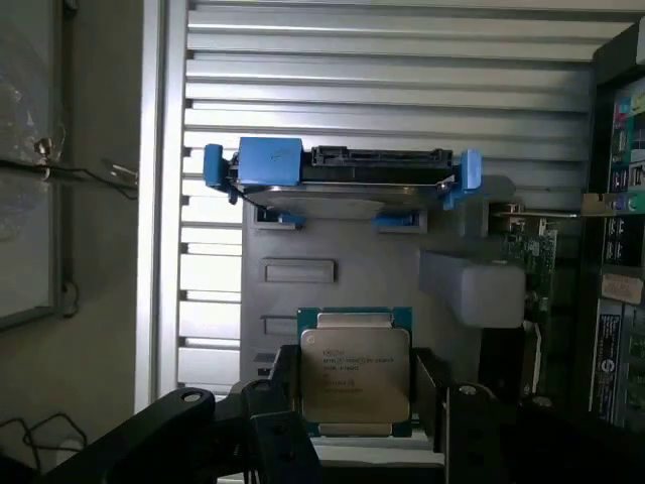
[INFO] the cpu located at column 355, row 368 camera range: 137 mm
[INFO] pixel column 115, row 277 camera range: 1179 mm
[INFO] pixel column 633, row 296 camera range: 269 mm
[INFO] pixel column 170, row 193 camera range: 331 mm
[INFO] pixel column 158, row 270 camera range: 335 mm
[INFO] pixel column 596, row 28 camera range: 316 mm
